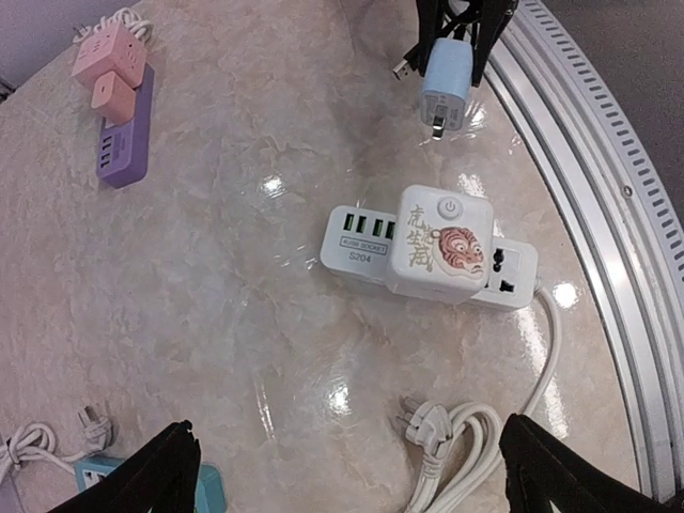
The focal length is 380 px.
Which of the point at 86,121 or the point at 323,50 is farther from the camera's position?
the point at 86,121

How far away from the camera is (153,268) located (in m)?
0.327

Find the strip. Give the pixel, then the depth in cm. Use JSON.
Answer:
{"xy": [363, 238], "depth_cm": 27.3}

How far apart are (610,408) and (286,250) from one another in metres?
0.309

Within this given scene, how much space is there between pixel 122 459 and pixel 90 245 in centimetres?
22.5

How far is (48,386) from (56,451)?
7.7 cm

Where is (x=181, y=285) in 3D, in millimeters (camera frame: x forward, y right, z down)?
(319, -146, 26)

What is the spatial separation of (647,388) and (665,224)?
0.495 feet

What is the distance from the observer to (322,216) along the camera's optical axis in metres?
0.313

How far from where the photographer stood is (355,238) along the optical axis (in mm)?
274

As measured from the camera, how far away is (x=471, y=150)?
30.7cm

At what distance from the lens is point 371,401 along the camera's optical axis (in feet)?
0.907

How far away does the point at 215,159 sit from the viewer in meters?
0.341

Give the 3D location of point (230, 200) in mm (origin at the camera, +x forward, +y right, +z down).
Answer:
(329, -102, -51)

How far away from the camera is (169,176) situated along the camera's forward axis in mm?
346

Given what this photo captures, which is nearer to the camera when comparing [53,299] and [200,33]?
[53,299]

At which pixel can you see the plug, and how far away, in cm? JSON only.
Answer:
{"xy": [446, 84], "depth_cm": 18.7}

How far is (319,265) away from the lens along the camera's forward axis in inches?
11.99

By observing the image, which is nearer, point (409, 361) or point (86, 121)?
point (409, 361)
